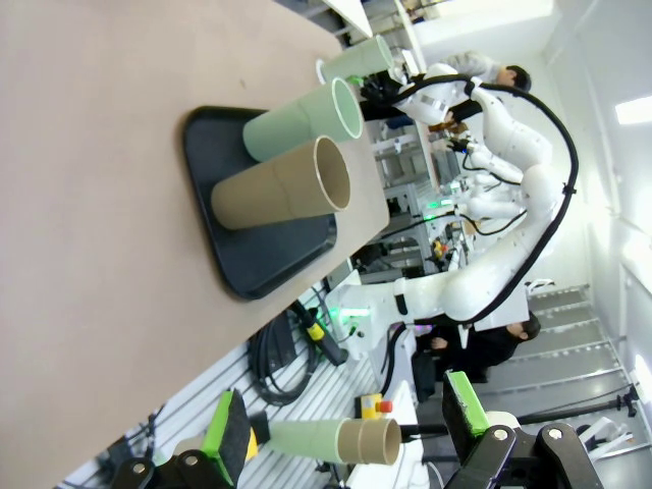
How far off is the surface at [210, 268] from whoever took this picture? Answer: Roughly 42.8 centimetres.
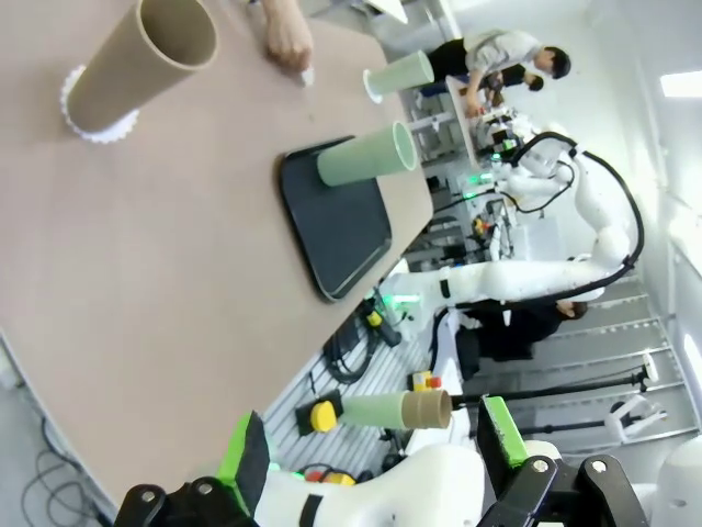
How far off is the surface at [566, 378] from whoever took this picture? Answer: Roughly 373.5 centimetres.
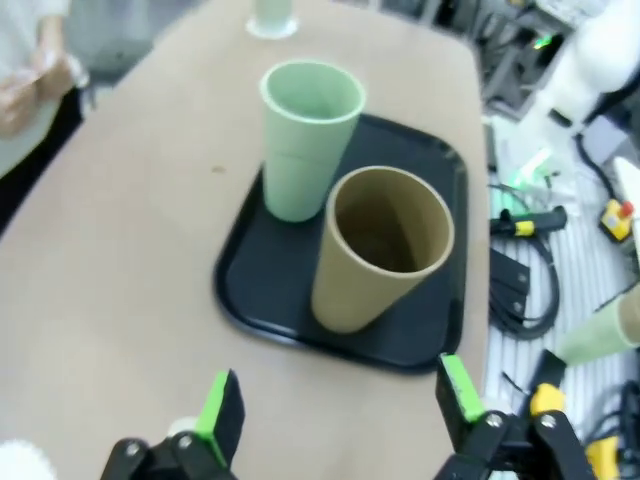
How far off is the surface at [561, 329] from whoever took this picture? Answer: Roughly 55.6 centimetres.
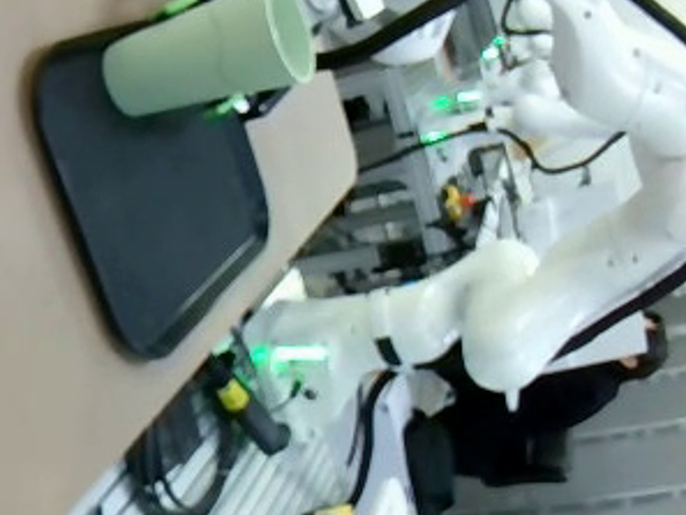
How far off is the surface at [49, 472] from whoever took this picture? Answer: Roughly 52.3 centimetres.
